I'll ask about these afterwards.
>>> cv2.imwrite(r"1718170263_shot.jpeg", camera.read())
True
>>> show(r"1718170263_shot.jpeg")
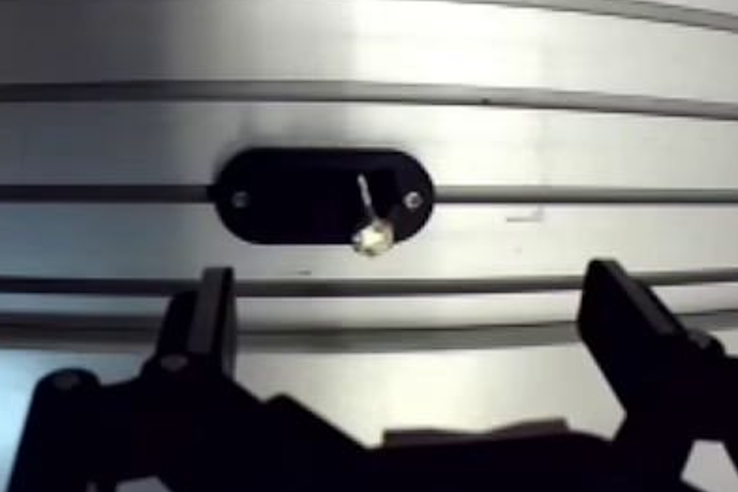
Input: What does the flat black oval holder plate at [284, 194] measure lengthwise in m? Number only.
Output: 0.108
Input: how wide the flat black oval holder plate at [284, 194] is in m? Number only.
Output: 0.045
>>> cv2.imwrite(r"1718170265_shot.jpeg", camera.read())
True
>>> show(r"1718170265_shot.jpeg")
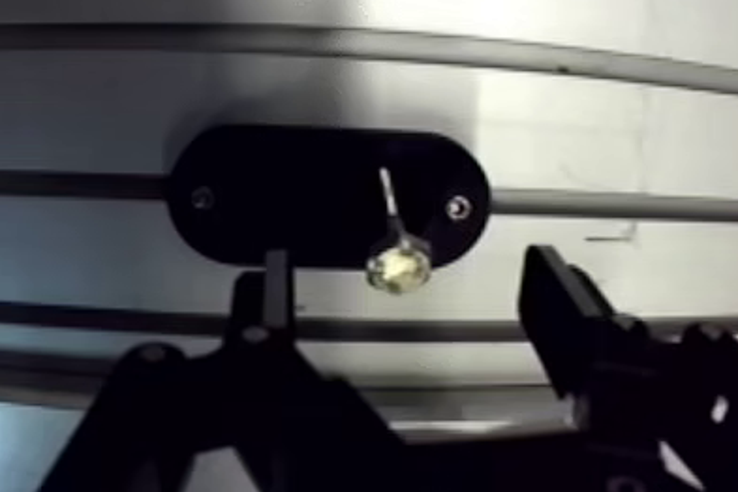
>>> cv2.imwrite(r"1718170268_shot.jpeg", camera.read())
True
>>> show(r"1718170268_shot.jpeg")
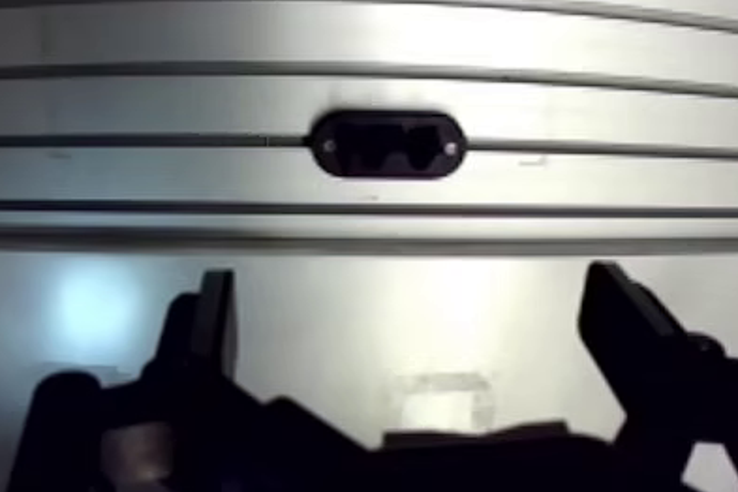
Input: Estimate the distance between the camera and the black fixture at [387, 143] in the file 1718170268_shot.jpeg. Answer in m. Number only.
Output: 0.471
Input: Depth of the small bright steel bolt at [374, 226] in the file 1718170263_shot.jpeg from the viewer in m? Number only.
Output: 0.302
